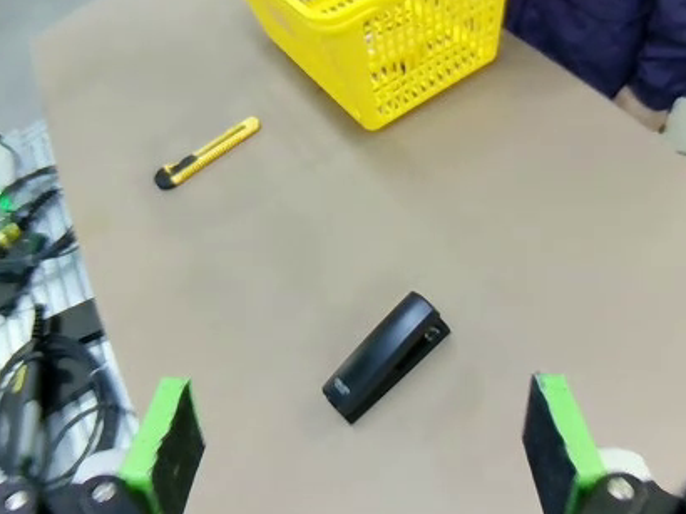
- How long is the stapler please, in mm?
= 114
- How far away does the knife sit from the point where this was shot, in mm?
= 713
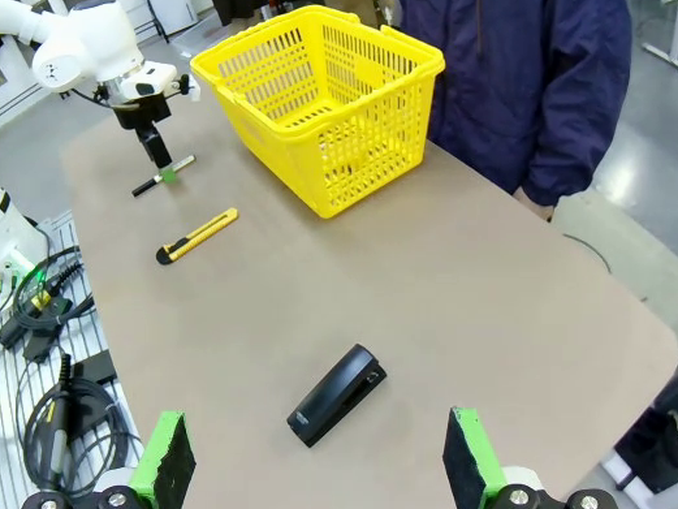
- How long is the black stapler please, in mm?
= 113
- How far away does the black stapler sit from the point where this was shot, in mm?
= 469
